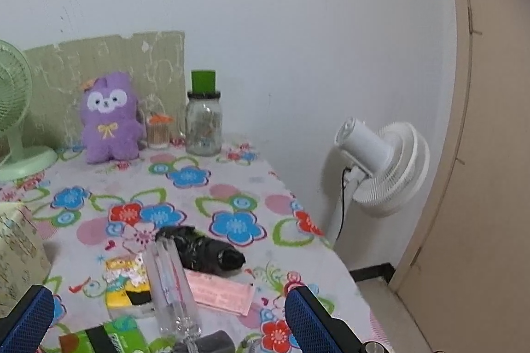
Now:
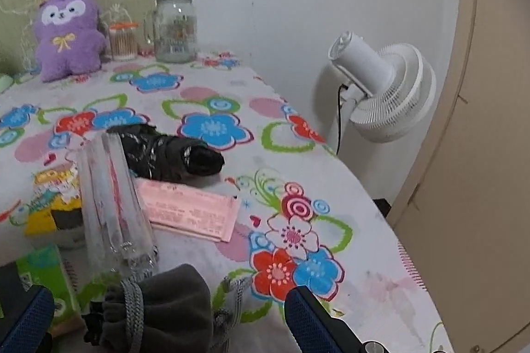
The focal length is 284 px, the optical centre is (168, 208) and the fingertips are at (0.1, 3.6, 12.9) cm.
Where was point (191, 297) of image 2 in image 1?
[225, 349]
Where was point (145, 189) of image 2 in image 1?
[189, 278]
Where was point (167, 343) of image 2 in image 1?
out of view
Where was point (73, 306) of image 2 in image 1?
out of view
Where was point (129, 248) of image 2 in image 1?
[188, 320]
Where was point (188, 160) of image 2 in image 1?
[221, 260]
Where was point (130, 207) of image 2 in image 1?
[187, 294]
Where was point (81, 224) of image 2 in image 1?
[149, 302]
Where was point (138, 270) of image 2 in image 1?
[192, 334]
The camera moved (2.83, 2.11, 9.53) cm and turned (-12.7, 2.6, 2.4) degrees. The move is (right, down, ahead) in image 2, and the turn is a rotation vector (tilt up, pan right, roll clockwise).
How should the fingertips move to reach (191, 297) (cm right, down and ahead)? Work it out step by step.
Match in image 1: (225, 349)
Lens distortion: too large to triangulate
Depth ≈ 12.8 cm
Right of the camera ≈ 1.1 cm
Down from the camera ≈ 4.2 cm
From the fingertips = (right, down, depth) - fingertips = (1.1, 4.2, 12.8) - (0.1, 3.6, 12.9) = (1.0, 0.6, -0.1) cm
Between the fingers? yes
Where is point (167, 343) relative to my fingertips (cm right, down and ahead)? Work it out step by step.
Match in image 1: out of view, so can't triangulate
Depth ≈ 11.2 cm
Right of the camera ≈ -0.1 cm
Down from the camera ≈ 5.8 cm
From the fingertips = (right, down, depth) - fingertips = (-0.1, 5.8, 11.2) - (0.1, 3.6, 12.9) = (-0.2, 2.2, -1.7) cm
Between the fingers? maybe
